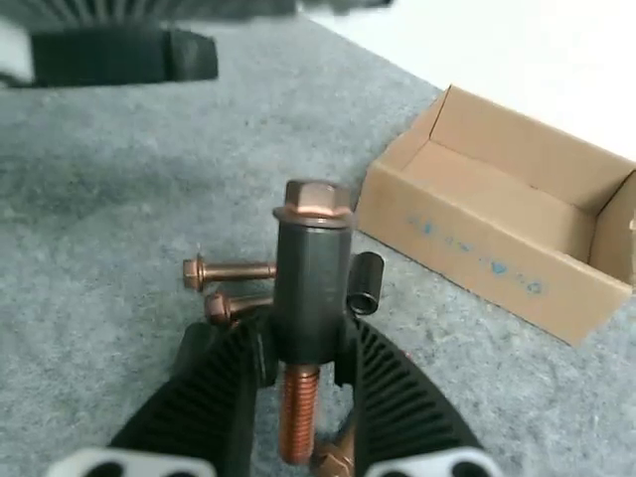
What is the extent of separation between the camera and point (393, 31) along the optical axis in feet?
1.566

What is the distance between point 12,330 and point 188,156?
0.153 meters

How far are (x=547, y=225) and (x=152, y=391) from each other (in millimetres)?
282

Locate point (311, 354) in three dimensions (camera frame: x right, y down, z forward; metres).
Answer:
(-0.004, 0.028, 0.108)

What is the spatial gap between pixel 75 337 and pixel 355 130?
0.847 ft

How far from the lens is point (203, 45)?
13.3 centimetres

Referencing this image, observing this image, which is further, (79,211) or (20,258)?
(79,211)

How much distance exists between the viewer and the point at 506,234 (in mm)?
231

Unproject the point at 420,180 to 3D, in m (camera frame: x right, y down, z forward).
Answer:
(0.069, -0.045, 0.340)

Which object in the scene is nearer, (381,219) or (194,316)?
(194,316)

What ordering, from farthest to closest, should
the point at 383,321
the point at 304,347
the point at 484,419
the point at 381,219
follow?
the point at 381,219 → the point at 383,321 → the point at 484,419 → the point at 304,347

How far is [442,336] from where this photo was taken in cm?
24.4

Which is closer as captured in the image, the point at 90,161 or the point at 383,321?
the point at 383,321

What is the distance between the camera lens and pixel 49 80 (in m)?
0.123

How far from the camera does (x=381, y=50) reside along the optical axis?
49.5 centimetres

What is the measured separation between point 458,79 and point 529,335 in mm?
295

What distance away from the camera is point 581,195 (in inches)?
13.44

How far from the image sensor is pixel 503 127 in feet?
1.131

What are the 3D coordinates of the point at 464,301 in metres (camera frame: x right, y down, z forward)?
(0.079, 0.037, 0.264)

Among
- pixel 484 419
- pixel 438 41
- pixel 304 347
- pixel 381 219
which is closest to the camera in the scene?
pixel 304 347

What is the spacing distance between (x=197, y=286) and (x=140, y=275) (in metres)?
0.032

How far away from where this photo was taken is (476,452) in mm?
78

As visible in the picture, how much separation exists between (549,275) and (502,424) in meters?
0.078
